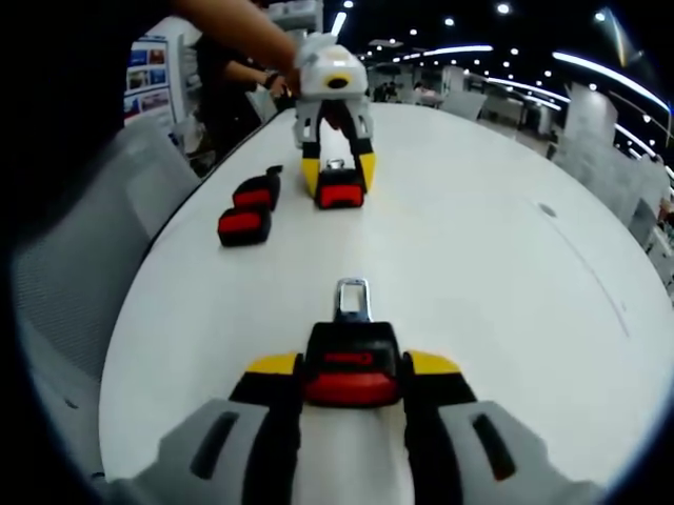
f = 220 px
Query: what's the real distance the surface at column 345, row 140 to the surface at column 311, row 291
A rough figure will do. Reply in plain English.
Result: About 17 inches, straight-line.
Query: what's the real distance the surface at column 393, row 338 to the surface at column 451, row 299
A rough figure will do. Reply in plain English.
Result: About 3 inches, straight-line.
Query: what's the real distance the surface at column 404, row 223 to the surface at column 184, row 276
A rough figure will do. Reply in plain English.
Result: About 9 inches, straight-line.
